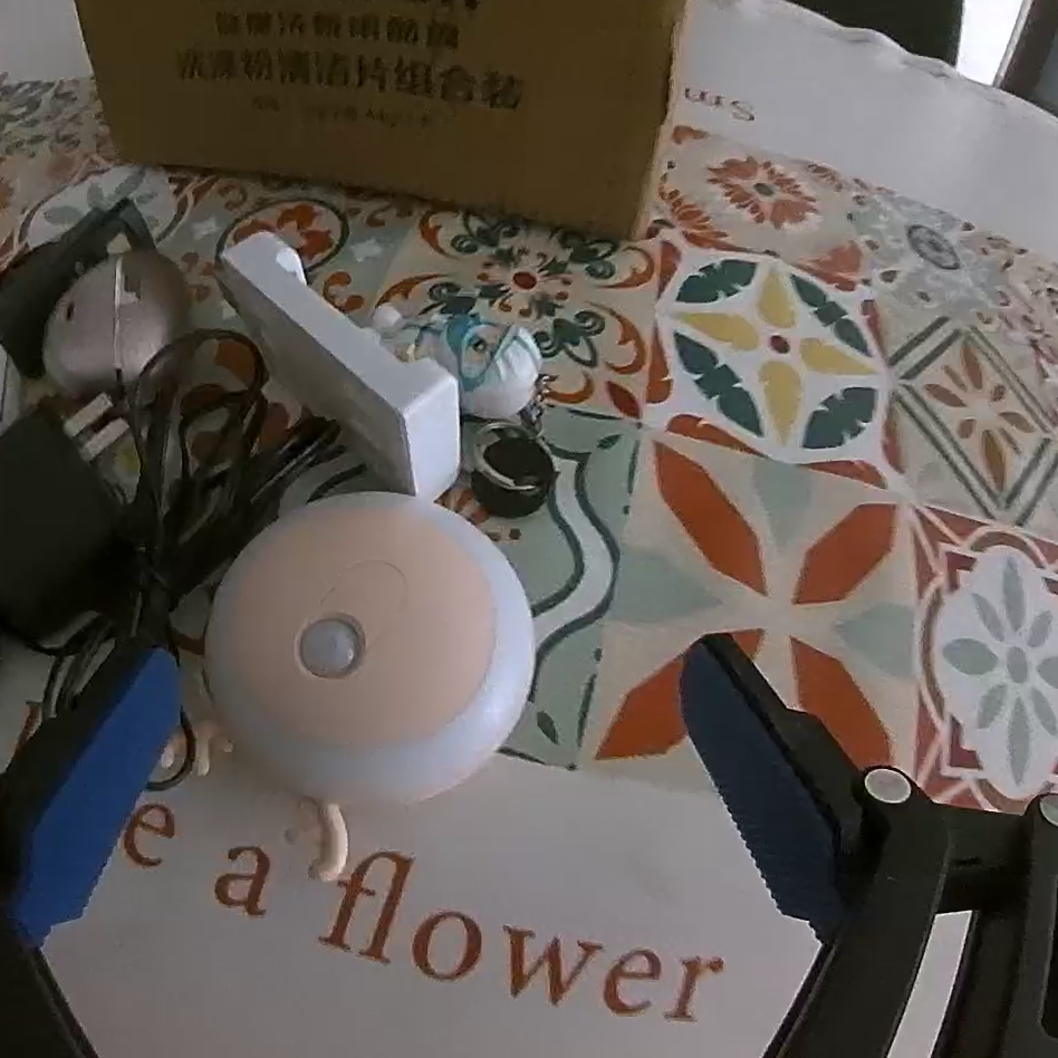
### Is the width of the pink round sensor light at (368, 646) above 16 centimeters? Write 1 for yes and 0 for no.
0

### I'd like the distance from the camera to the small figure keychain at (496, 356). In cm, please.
It's roughly 17.8 centimeters from the lens.

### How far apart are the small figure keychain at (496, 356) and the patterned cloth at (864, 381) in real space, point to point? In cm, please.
The distance is about 13.8 centimeters.

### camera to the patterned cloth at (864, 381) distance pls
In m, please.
I'd estimate 0.205 meters.

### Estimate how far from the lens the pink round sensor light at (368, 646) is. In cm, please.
Around 12.9 centimeters.

